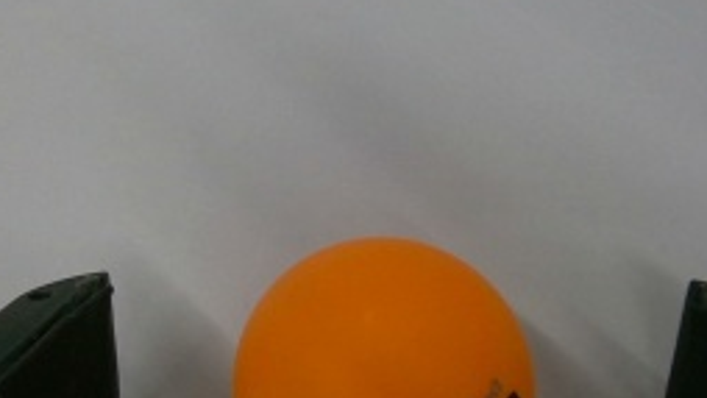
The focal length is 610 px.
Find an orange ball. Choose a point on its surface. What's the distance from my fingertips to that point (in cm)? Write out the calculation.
Where the fingertips would meet: pixel (377, 299), depth: about 11.2 cm
Orange ball: pixel (382, 388), depth: about 6.7 cm
Forward = object depth - fingertip depth = 6.7 - 11.2 = -4.5 cm
Right of the fingertips: about -0.3 cm
Down from the fingertips: about 0.6 cm
Straight-line distance = sqrt(forward^2 + right^2 + down^2) = sqrt((-4.5)^2 + (-0.3)^2 + 0.6^2) = 4.5 cm
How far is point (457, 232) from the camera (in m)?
0.11
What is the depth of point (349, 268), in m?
0.08
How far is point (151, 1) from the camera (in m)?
0.14
